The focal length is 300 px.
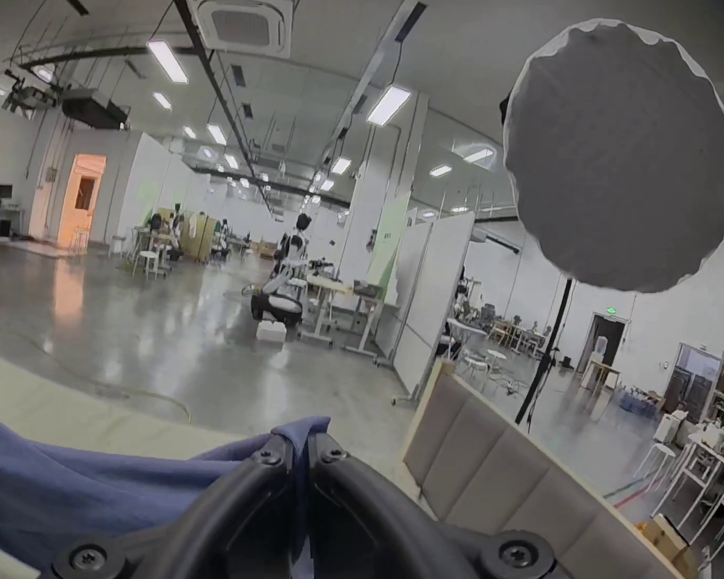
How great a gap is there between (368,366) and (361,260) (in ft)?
9.25

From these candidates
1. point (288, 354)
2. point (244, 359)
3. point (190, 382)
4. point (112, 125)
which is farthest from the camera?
point (112, 125)

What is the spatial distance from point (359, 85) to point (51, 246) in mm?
6990

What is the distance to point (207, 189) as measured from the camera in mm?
6255

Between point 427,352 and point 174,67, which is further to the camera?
point 174,67

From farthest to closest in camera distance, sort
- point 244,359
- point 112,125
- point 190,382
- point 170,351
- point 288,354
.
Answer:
point 112,125 > point 288,354 > point 244,359 > point 170,351 > point 190,382

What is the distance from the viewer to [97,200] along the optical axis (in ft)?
15.32

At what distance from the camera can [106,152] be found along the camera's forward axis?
4.57 m

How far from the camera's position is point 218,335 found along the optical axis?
2840 mm

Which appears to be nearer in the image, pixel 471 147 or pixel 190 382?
pixel 190 382

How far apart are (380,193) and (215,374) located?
4793 mm

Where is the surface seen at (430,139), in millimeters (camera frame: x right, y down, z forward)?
(1653, -3365, 6184)

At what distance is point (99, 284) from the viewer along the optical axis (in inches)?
120.84

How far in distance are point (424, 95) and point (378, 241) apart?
11.943 ft

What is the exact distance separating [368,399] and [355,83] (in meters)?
5.85

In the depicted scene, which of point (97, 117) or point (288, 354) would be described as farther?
point (97, 117)

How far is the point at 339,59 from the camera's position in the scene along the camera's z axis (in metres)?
4.49

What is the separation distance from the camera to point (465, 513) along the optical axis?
58.5cm

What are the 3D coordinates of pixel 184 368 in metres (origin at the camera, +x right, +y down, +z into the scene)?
(-1.351, 0.608, 1.942)

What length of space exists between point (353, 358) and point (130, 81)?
7.38m

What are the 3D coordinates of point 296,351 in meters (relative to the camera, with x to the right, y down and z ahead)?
(-0.701, 0.674, 3.122)

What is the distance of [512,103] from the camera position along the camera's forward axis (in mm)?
613

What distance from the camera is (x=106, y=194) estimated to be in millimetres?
4730
